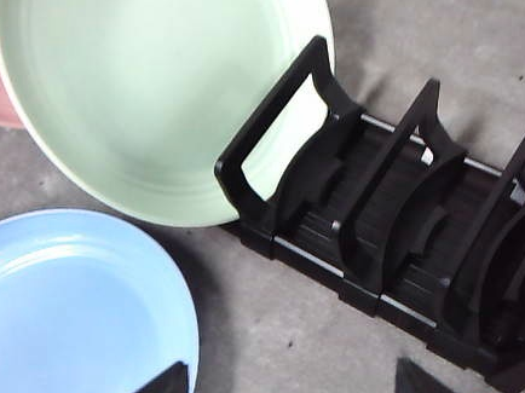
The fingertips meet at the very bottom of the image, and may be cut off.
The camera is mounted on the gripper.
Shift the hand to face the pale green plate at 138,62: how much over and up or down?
left by 84 millimeters, then up by 58 millimeters

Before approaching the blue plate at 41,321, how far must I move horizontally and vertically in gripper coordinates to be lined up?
left by 150 millimeters, then down by 89 millimeters

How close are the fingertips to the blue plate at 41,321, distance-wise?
257 millimeters

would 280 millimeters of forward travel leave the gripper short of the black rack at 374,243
nope

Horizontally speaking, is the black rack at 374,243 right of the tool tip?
yep

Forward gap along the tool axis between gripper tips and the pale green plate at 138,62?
215 millimeters

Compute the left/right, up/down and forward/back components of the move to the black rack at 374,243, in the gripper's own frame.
right by 50 millimeters, then down by 43 millimeters, then forward by 199 millimeters

